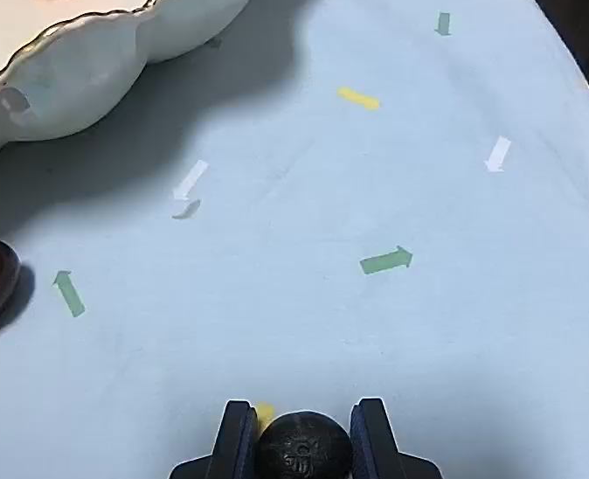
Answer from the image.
Of pixel [50, 1] and pixel [164, 449], is the latter farther from the camera? (Y/N)
N
How far does the camera sit from pixel [293, 186], in centimeters?
16.0
Could you work out the distance between pixel [50, 1] and pixel [293, 186], in centimeters?
15.8
which is nearer, pixel [4, 35] or pixel [424, 344]
pixel [424, 344]
Between pixel [164, 449] and pixel [491, 378], what's the distance, in centimeters?
8.4
Could you tell me how far apart pixel [424, 344] and pixel [199, 295] really are, in centimeters?
6.1
From the camera, how far is pixel [199, 295], in centimeters?
14.3
